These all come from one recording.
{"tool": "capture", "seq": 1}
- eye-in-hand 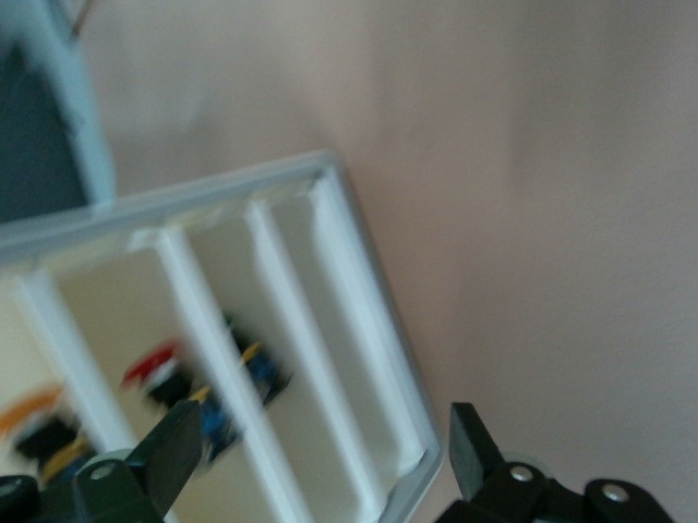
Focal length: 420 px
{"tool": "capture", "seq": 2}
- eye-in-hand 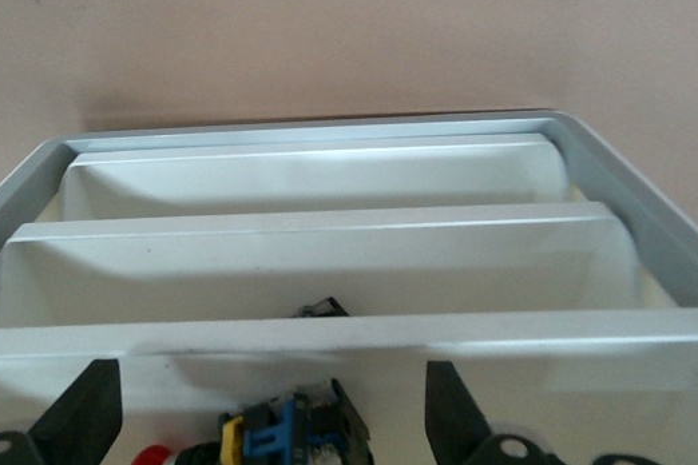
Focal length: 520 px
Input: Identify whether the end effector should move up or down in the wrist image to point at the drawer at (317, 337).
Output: up
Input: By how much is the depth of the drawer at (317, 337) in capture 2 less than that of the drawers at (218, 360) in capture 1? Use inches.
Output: 3.4
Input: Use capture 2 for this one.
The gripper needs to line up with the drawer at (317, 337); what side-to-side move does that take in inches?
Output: 0.5 right
